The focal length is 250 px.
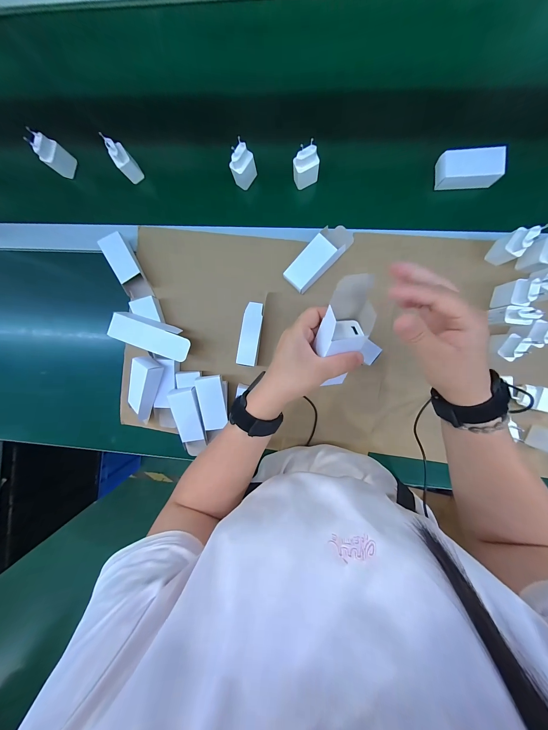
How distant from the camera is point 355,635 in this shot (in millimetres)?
149

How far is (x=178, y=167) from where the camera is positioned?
2.664 ft

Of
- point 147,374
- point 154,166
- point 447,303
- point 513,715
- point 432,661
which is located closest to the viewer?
point 513,715

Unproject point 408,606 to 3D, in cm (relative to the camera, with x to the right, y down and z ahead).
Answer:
(8.6, 15.4, 15.7)

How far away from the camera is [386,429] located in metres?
0.438

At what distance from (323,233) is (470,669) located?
1.569ft

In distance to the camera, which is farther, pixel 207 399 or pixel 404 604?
pixel 207 399

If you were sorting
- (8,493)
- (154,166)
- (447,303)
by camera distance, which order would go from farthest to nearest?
(154,166) > (8,493) > (447,303)

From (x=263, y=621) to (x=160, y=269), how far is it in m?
0.639

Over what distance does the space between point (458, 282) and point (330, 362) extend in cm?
36.8

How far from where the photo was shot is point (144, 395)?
420 mm

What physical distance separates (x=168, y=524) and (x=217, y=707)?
18.4 cm

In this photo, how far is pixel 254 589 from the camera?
0.540 ft

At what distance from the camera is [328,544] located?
201 millimetres

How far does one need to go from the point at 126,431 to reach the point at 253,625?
0.798 metres

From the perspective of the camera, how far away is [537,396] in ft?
1.312

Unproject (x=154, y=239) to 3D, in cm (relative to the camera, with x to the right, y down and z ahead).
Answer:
(-26.3, -27.6, 54.2)

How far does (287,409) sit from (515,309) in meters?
0.392

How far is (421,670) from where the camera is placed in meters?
0.133

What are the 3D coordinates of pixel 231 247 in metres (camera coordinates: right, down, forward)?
(-0.124, -0.340, 0.711)

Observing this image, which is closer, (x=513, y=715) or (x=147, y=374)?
(x=513, y=715)

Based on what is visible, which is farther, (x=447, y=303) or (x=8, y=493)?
(x=8, y=493)

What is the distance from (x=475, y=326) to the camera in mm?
190
